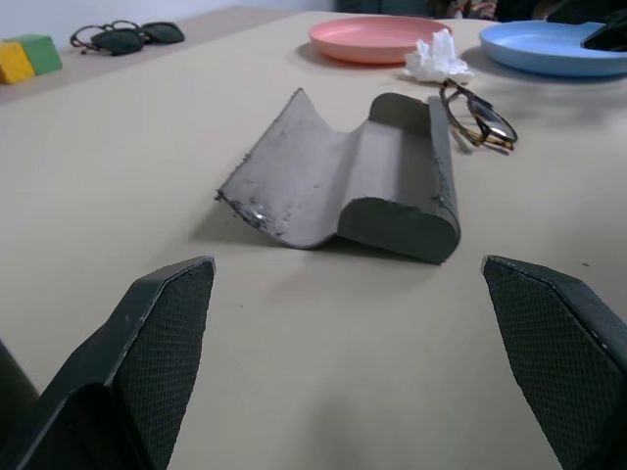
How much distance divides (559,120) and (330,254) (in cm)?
24.7

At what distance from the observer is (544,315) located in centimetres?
7.4

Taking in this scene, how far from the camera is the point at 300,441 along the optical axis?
12.0 cm

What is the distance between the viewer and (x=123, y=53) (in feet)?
1.851

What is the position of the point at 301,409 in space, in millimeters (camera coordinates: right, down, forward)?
(-4, 58, 129)

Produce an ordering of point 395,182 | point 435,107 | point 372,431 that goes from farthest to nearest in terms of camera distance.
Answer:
point 435,107, point 395,182, point 372,431

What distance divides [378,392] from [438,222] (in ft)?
0.257

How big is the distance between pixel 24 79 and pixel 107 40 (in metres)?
0.134

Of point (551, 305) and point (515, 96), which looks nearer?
point (551, 305)

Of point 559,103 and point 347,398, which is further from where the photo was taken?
point 559,103

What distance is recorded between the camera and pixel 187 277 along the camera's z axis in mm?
84

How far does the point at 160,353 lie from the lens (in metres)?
0.069

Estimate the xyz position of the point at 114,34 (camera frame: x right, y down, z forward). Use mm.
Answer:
(-293, -295, 565)

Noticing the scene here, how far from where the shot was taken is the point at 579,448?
64mm

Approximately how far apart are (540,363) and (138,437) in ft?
0.244

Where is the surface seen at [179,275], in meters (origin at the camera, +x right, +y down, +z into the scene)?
(-0.028, 0.009, 0.081)

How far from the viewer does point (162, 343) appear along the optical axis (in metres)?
0.070

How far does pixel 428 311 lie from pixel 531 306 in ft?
0.275

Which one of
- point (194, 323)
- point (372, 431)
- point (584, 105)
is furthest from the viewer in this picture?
point (584, 105)

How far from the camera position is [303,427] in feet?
0.406

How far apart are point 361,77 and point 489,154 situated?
7.89 inches

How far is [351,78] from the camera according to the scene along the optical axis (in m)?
0.416

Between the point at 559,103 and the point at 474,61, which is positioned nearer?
the point at 559,103
